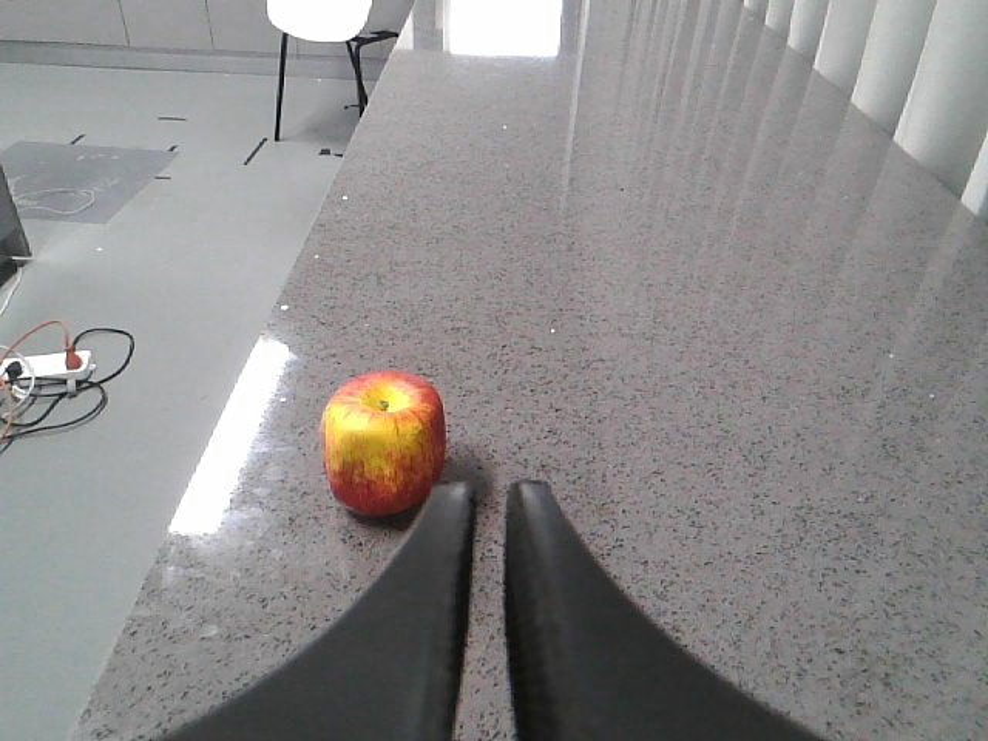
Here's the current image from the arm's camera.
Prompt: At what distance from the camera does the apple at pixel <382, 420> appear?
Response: 38.9 cm.

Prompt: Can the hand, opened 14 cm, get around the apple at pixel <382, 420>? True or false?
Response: True.

